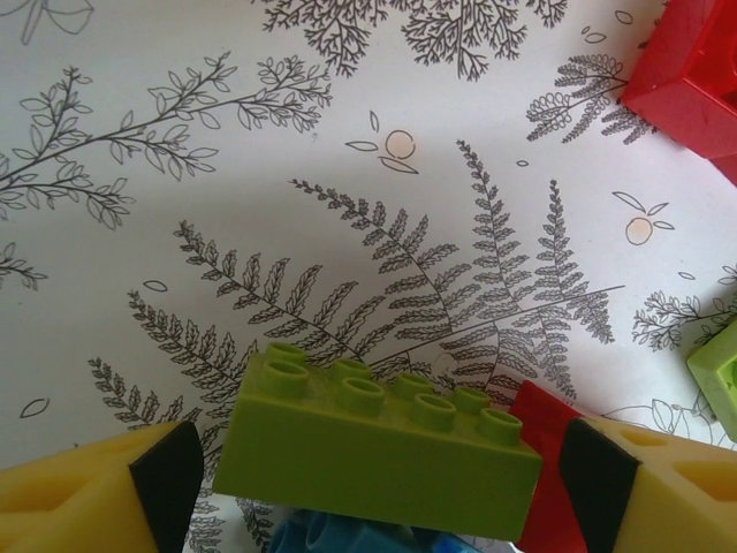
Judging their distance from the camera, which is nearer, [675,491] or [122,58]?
[675,491]

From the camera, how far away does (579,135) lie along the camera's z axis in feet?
0.398

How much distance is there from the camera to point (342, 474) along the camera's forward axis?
0.086 m

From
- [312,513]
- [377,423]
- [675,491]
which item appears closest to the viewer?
[675,491]

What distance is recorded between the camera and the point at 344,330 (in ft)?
0.375

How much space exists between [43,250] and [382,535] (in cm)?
9.7

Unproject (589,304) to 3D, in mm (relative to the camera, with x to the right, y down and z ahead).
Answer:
(61, 8, 126)

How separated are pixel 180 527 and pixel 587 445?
0.260 feet

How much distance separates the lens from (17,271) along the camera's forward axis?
0.099 m

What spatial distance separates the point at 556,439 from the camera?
10.8cm

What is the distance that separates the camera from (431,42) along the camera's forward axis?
0.366ft

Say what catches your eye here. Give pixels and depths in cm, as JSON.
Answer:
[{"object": "lime green brick", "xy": [374, 442], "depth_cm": 8.6}, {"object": "blue brick", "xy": [335, 536], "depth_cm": 9.3}, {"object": "red brick", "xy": [556, 497], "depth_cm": 10.4}]

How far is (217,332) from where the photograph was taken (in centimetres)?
10.8

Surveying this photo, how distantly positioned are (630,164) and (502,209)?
0.133 ft

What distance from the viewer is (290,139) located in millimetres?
108

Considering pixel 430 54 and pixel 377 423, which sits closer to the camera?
pixel 377 423

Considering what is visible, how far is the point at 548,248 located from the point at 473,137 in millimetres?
36

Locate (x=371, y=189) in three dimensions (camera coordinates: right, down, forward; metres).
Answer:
(0.000, -0.022, 0.112)
